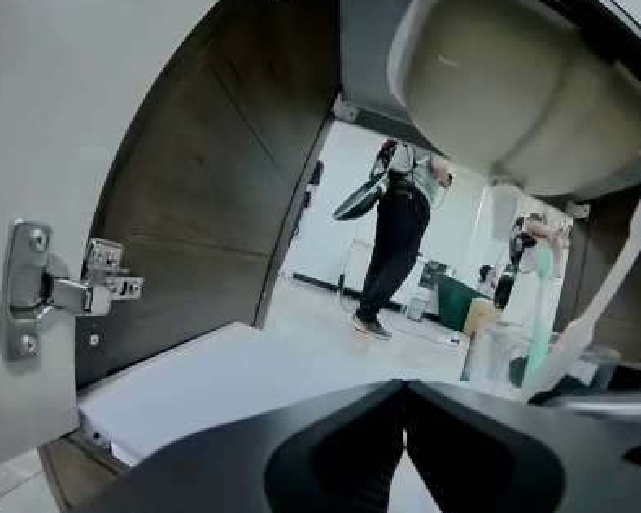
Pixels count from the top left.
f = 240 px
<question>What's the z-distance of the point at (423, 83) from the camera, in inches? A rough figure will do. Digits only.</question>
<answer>13</answer>
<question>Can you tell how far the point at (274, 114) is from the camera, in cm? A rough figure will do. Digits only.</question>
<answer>31</answer>
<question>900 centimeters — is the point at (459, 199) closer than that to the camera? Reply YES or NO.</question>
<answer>YES.</answer>
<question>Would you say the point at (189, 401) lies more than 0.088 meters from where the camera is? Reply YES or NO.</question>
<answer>YES.</answer>
